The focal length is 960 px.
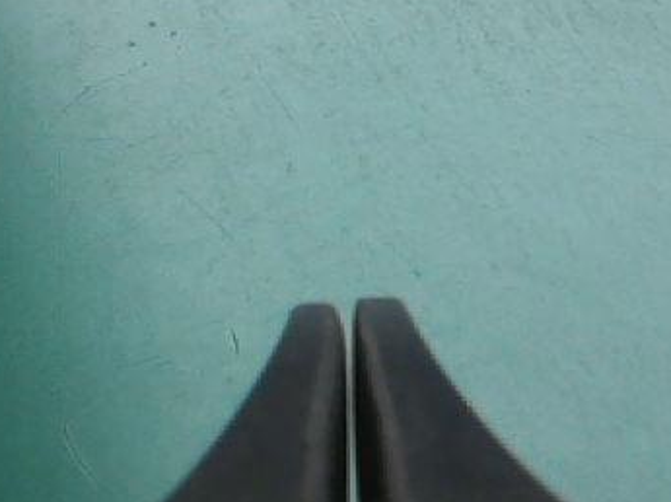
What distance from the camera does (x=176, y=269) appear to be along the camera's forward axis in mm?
322

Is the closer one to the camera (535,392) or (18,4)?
(535,392)

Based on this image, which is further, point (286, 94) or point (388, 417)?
point (286, 94)

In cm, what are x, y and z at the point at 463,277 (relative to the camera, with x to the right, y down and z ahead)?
(4.2, 0.8, 32.1)

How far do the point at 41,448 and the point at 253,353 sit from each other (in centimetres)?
6.6

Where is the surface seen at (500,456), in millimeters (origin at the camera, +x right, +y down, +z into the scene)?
(14, 17, 85)

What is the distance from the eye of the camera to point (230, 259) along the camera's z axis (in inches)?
12.75

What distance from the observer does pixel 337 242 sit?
328 mm

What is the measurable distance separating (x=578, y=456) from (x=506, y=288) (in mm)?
57

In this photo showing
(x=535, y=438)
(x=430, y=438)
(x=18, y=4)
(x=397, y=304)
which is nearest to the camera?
(x=430, y=438)

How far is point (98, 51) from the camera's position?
1.237 feet

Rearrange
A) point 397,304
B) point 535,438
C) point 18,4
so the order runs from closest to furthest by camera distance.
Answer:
1. point 397,304
2. point 535,438
3. point 18,4

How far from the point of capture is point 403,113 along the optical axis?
360mm

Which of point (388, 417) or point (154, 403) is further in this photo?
point (154, 403)

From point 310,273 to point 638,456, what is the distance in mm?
113

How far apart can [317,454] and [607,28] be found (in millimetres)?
340

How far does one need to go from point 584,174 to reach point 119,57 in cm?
18.4

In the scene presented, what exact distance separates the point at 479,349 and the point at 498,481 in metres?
0.230

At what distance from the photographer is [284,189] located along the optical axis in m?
0.340

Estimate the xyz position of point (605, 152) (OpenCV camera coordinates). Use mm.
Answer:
(99, -36, 350)

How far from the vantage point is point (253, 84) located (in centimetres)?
36.8

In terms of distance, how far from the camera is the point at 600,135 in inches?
13.98

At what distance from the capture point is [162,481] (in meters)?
0.284
